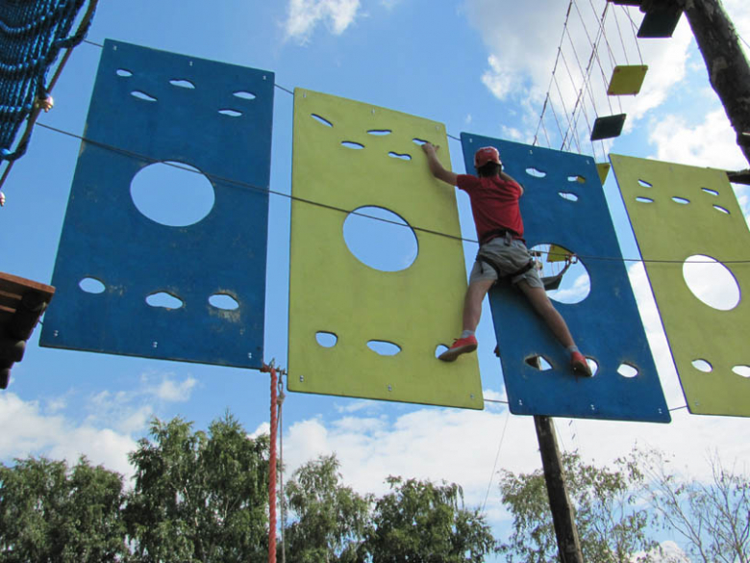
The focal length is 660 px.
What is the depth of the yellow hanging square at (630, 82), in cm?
475.4
